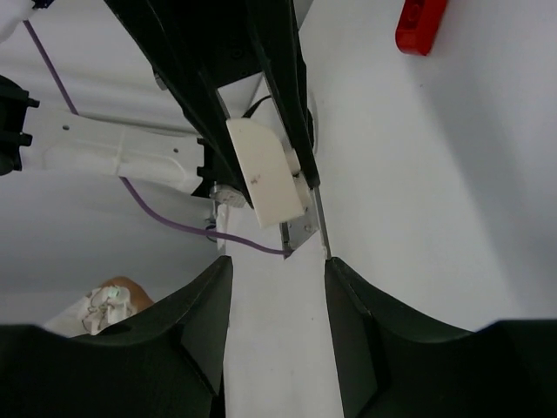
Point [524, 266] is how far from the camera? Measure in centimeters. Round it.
22 cm from the camera.
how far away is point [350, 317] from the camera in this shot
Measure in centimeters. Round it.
Its depth is about 10 cm.
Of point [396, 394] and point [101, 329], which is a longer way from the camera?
My answer is point [101, 329].
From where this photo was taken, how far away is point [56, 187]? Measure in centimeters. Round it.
118 cm, roughly.
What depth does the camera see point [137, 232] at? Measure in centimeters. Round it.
Looks like 148 cm.
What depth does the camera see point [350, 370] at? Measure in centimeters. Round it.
Close to 10 cm.
